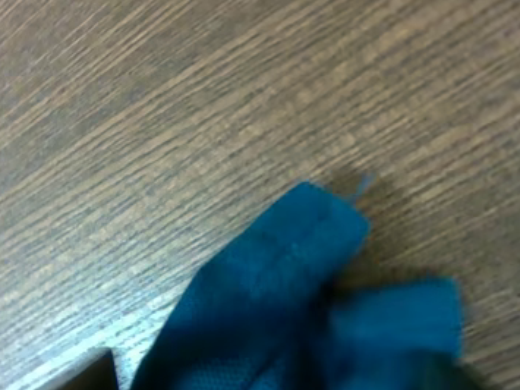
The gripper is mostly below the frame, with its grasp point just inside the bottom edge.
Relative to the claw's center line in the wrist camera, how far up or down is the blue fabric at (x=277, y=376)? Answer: 0.9cm down in the wrist view.
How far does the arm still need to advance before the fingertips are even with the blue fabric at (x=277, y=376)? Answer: Close to 0.8cm.
